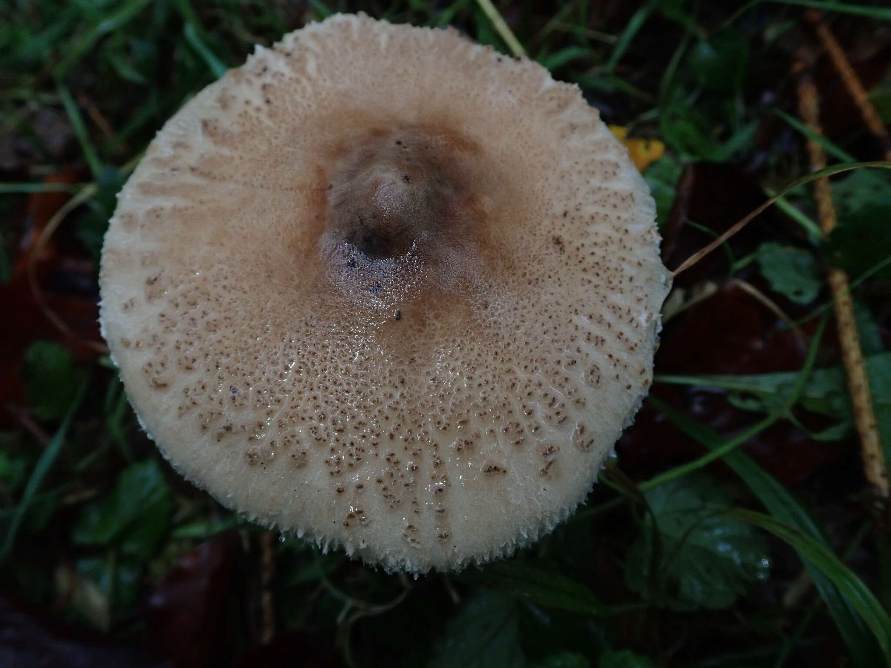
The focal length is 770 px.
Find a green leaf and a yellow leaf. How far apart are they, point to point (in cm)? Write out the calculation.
Green leaf: at (694, 548), depth ≈ 16.5 cm
Yellow leaf: at (640, 148), depth ≈ 19.6 cm
Gap across the image ≈ 9.4 cm
Depth gap = 19.6 - 16.5 = 3.1 cm
Total distance = √(gap across the image² + depth gap²) = √(9.4² + 3.1²) = 9.9 cm
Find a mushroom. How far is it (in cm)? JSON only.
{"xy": [386, 291], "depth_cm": 13.9}
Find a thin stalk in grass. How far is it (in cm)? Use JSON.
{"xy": [844, 310], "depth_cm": 17.4}
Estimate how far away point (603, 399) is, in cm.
13.4
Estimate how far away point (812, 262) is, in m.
0.183
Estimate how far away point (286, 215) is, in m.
0.142
